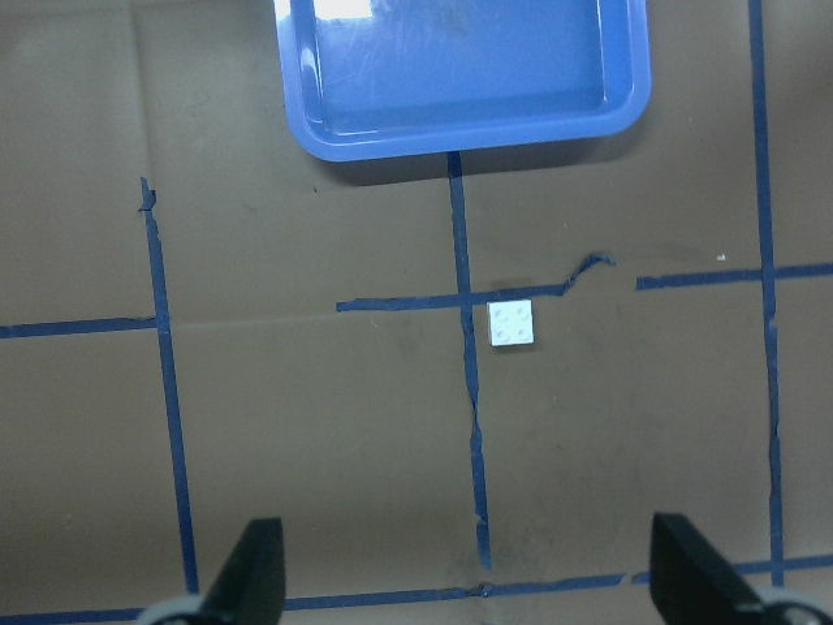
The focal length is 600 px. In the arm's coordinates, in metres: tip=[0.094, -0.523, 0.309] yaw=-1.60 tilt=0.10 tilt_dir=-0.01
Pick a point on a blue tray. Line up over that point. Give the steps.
Blue tray: at (388, 77)
Where the gripper would land: (437, 387)
Offset right in the picture ≈ -0.034 m
Offset up in the picture ≈ 0.241 m
Picture right, in the arm's axes = (cos(yaw), sin(yaw)) = (cos(-1.60), sin(-1.60)) = (-0.029, -1.000)
Picture up, in the arm's axes = (-sin(yaw), cos(yaw)) = (1.000, -0.029)
Move = offset right × picture right + offset up × picture up = -0.034 × (-0.029, -1.000) + 0.241 × (1.000, -0.029) = (0.242, 0.027) m
Goal = tip + move = (0.094, -0.523) + (0.242, 0.027) = (0.336, -0.496) m
Length of the move = √(0.242² + 0.027²) = 0.244 m
Lined up before the move (within 0.02 m)? 0.244 ≥ 0.02, so no
